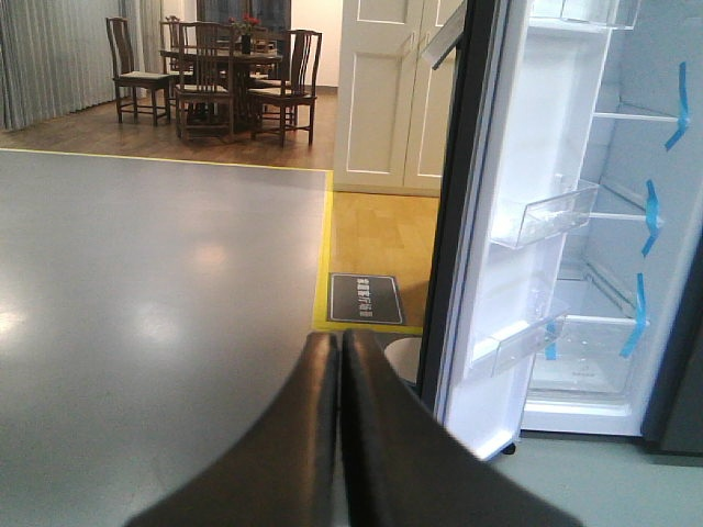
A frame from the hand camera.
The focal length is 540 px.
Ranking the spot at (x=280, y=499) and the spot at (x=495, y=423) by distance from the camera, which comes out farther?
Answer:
The spot at (x=495, y=423)
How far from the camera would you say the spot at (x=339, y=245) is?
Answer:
2.76 m
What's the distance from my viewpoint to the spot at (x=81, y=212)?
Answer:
2.98 m
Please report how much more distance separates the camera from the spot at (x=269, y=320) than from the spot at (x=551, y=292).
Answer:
0.80 m
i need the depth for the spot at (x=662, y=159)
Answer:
1.39 m
